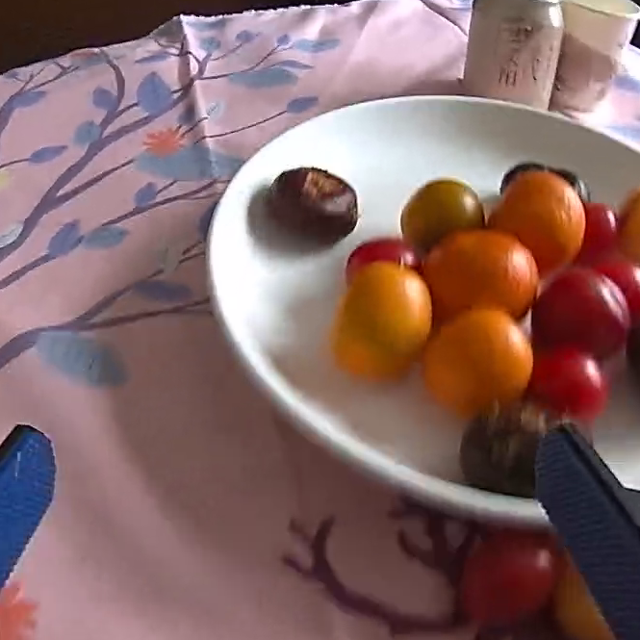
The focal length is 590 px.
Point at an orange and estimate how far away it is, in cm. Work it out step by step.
Pixel: (475, 365)
Opposite edges: (424, 381), (529, 341)
Span in the image = sqrt((529 - 424)**2 + (381 - 341)**2) = 112 px
Physical span ~ 3.8 cm
Depth = focal length * physical span / span in the image = 590 * 3.8 / 112 = 20.0 cm
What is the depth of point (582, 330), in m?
0.20
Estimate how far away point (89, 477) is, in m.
0.19
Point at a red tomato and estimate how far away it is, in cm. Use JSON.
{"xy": [513, 569], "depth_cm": 14.3}
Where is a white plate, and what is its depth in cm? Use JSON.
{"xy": [272, 291], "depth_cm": 23.6}
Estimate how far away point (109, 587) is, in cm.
16.0
